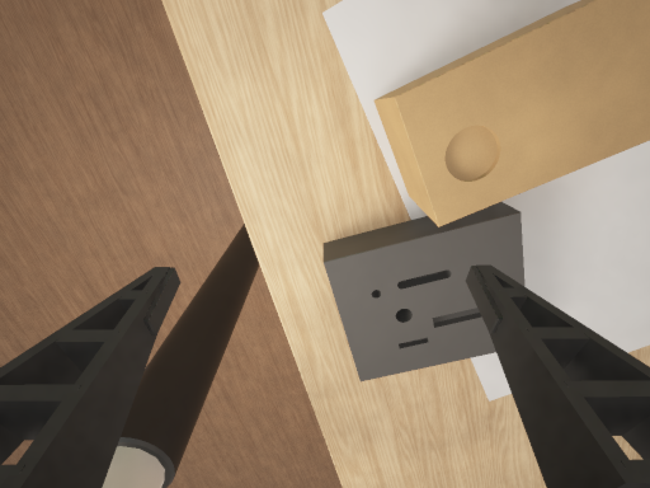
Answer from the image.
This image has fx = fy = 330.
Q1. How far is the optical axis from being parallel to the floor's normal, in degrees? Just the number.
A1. 22

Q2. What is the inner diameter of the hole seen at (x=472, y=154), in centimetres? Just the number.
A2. 2.9

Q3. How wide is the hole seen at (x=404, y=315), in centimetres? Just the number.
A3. 1.3

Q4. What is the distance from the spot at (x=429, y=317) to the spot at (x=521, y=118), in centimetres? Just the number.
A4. 14.8

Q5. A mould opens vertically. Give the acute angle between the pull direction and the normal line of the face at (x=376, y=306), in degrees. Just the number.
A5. 0

